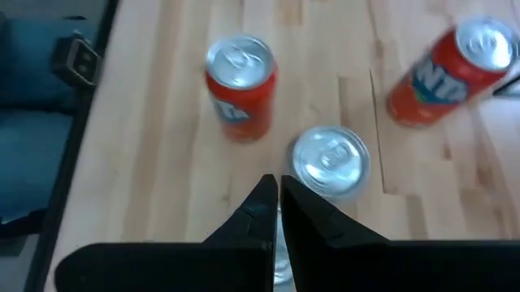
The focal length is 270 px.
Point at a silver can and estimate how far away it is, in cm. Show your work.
Pixel: (327, 155)
Edges: (299, 136), (363, 184)
Size in pixels = sqrt((363 - 299)^2 + (184 - 136)^2) = 80 px
Actual size ≈ 5.7 cm
Depth = focal length * actual size / size in pixels = 270 * 5.7 / 80 = 19.2 cm
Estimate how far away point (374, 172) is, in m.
0.309
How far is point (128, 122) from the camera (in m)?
0.331
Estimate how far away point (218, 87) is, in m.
0.214
